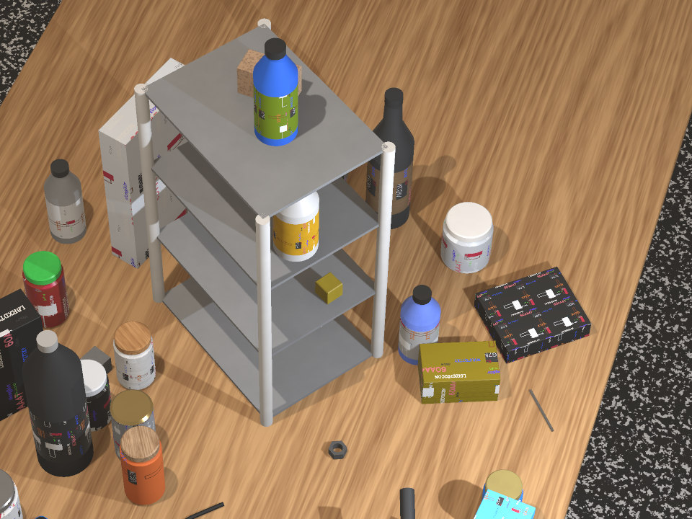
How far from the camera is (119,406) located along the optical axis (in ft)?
10.410

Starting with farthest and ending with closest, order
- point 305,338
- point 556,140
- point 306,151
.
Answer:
point 556,140
point 305,338
point 306,151

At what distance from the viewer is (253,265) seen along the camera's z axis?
306.1cm

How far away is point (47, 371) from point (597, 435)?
145.1 cm

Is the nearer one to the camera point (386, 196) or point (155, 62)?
point (386, 196)

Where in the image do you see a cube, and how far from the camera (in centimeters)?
(329,287), 321.3 centimeters

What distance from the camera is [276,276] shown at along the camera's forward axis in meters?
3.050

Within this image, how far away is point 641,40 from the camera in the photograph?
3.829 m

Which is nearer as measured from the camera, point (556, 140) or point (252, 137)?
point (252, 137)

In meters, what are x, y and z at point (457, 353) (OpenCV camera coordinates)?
(0.177, 0.150, 3.319)

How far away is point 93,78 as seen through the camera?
3744mm

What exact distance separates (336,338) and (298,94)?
521mm

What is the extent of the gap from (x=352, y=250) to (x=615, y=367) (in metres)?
0.922

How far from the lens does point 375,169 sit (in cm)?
343.5

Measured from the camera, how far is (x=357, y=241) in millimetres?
3530

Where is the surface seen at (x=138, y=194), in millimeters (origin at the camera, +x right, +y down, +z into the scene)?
(-334, -105, 3354)

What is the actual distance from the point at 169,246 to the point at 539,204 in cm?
68.3

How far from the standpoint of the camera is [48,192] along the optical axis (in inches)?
134.80
